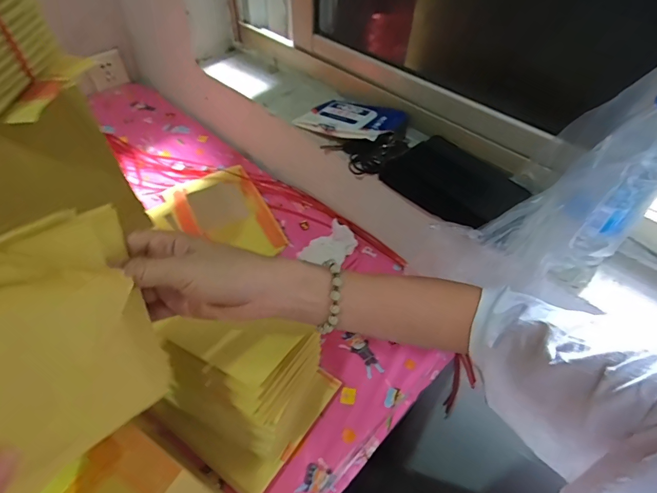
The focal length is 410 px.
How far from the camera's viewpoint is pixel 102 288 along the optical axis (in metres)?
0.244

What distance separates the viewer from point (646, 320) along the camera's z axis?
0.453 meters

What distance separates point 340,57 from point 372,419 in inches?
22.75

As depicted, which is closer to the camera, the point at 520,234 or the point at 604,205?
the point at 604,205

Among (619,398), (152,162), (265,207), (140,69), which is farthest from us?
(140,69)

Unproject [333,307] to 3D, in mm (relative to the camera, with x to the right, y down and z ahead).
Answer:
(4, 50, 333)

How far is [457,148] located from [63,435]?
570mm

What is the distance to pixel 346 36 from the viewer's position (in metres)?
1.262

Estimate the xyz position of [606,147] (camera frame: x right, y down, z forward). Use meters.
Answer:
(0.268, -0.095, 0.392)

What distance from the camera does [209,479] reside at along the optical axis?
1.514ft

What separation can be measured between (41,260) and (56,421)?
4.11 inches

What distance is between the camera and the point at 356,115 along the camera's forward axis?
65.3 centimetres

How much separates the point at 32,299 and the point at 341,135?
0.500 meters

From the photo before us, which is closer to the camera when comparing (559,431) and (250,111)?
(559,431)

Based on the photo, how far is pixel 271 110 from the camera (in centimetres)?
73.3

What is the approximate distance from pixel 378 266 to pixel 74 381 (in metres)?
0.483

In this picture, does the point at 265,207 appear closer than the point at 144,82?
Yes

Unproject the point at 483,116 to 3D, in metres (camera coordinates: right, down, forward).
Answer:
(0.214, -0.179, 0.562)

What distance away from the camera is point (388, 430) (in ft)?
1.834

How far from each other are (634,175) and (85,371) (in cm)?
47.3

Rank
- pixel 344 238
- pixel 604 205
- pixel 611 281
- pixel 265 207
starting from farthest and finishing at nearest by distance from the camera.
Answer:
1. pixel 265 207
2. pixel 344 238
3. pixel 611 281
4. pixel 604 205

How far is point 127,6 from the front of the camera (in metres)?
0.921

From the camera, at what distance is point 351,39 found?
127.3cm
